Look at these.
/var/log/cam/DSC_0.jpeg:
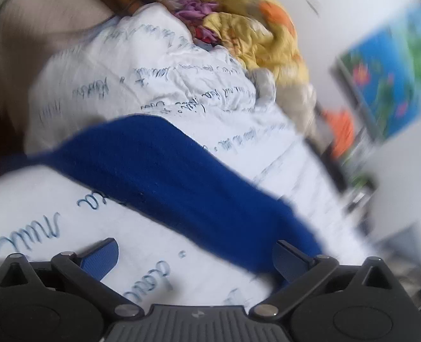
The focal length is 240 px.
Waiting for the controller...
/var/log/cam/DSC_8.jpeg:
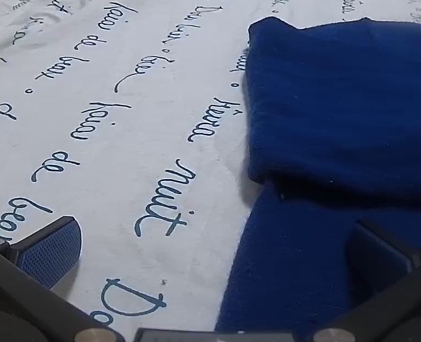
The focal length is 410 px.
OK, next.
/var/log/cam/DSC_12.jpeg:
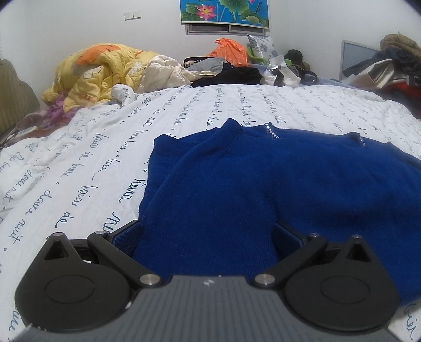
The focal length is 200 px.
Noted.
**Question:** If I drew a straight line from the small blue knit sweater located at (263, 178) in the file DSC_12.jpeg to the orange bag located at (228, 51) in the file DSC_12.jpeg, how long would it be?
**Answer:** About 1.476 metres

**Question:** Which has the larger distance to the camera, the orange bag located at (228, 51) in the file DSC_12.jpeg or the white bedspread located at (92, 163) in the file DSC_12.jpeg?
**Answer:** The orange bag

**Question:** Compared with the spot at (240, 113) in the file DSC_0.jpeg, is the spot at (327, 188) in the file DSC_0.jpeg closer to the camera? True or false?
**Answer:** False

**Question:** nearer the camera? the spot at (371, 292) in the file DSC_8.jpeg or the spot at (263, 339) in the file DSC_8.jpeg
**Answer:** The spot at (263, 339) in the file DSC_8.jpeg

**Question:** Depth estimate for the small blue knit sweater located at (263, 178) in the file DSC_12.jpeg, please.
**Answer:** About 0.179 metres

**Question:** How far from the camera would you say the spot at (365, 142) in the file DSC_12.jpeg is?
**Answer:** About 0.258 metres

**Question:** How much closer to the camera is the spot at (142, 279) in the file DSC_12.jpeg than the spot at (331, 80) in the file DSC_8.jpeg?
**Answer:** 0.161 metres

